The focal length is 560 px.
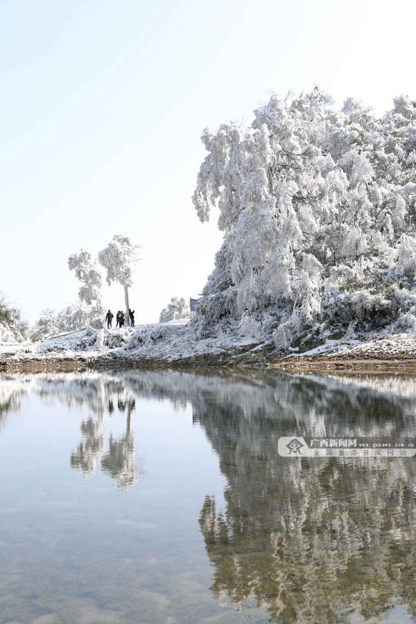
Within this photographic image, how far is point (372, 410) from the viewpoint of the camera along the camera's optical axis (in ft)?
40.9

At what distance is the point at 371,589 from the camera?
4141 millimetres

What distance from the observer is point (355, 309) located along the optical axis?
2983 cm

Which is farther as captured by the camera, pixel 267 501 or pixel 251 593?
pixel 267 501

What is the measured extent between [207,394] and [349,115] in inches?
1468

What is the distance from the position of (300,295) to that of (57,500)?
25216 millimetres

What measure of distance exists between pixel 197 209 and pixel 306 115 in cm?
1087

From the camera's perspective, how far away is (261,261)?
105 ft

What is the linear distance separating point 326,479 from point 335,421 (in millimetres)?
4165

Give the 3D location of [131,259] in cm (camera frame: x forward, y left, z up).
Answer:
(6359, 867, 592)

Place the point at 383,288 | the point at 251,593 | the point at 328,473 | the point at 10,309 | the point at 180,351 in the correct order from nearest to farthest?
the point at 251,593, the point at 328,473, the point at 383,288, the point at 180,351, the point at 10,309

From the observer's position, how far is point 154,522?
19.1 ft

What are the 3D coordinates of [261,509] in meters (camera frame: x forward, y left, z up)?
(6.08, -0.58, -2.13)

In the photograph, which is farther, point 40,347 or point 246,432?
point 40,347

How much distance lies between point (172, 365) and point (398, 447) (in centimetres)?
2770

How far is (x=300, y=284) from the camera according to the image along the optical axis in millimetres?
31000

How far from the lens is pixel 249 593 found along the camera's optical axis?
4160 mm

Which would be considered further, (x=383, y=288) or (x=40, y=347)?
(x=40, y=347)

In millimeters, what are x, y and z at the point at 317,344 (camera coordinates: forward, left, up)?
(30141, -5894, -1729)

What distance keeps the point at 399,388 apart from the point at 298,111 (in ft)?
97.9

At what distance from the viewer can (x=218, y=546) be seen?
5.09 metres

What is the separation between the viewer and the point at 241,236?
33250 mm

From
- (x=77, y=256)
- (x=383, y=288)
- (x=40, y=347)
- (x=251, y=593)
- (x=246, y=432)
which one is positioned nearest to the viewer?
(x=251, y=593)
